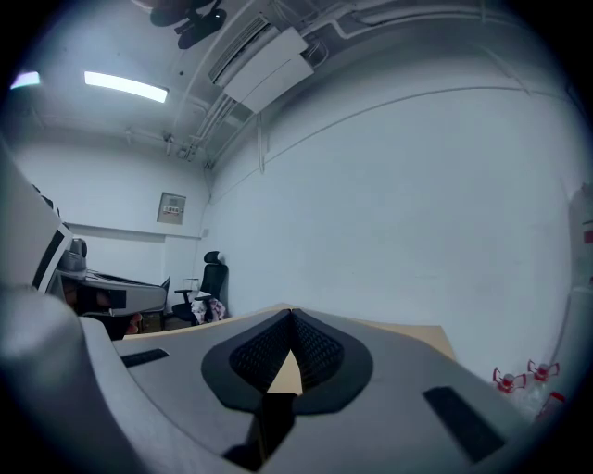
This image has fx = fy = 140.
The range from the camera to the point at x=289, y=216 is 108.2 centimetres.
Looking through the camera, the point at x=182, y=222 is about 206.0 centimetres away.
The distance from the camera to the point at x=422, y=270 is 51.1 centimetres.
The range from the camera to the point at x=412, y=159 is 55.7 centimetres.
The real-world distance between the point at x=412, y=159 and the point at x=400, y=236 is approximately 43.4 centimetres.
